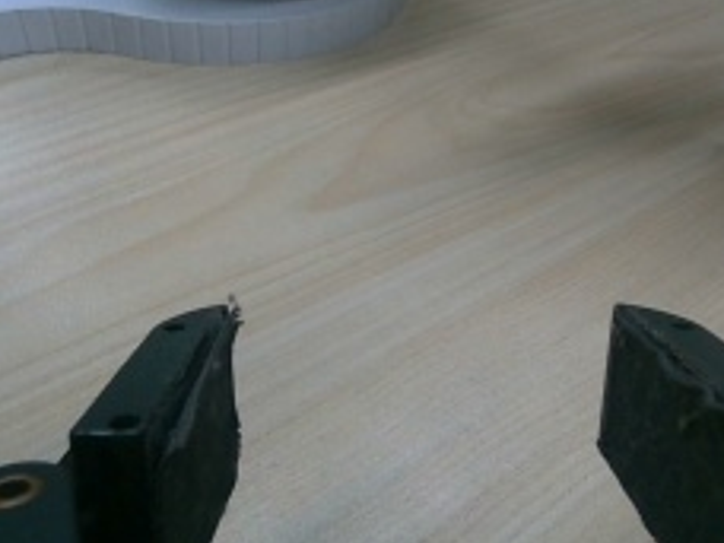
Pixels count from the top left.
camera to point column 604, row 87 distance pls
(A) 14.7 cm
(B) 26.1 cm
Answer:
(B) 26.1 cm
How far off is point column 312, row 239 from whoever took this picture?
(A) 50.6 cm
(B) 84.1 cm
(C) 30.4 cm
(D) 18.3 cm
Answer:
(D) 18.3 cm
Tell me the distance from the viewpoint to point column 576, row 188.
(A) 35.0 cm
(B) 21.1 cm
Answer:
(B) 21.1 cm
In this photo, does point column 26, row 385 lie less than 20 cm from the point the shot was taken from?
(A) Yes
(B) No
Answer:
(A) Yes
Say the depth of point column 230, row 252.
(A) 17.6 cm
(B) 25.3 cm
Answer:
(A) 17.6 cm
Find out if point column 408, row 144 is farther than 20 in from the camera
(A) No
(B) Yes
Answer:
(A) No
